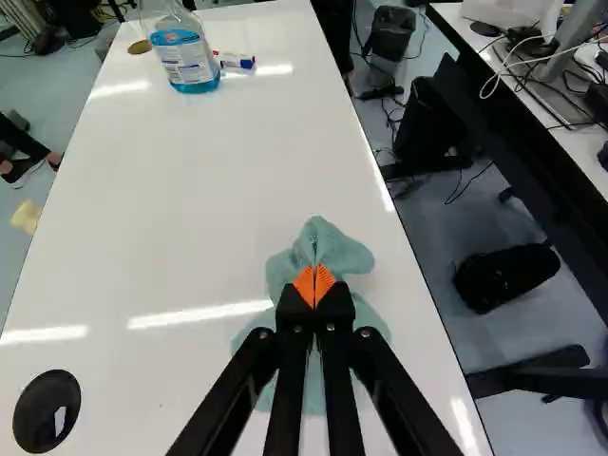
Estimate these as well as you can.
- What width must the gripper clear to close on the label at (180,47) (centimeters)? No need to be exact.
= 10
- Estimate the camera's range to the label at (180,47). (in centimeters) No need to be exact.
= 43
